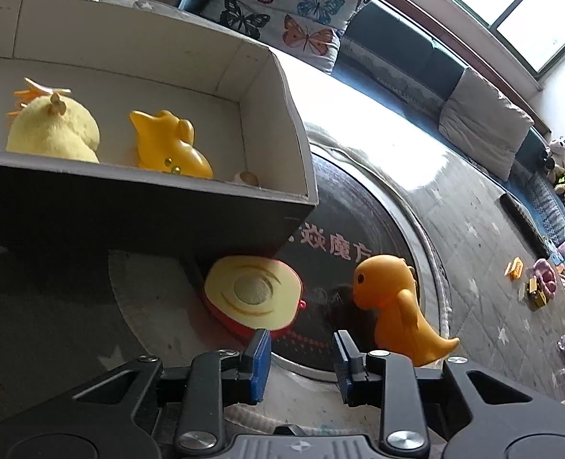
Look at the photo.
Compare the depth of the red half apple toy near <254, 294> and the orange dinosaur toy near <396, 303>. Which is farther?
the orange dinosaur toy
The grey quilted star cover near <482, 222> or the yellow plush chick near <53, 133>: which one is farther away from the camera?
the grey quilted star cover
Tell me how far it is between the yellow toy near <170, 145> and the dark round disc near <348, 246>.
roughly 173 mm
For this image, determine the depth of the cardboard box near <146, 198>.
roughly 161 mm
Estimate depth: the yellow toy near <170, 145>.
roughly 215 mm
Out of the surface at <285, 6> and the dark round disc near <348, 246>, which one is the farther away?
the surface at <285, 6>
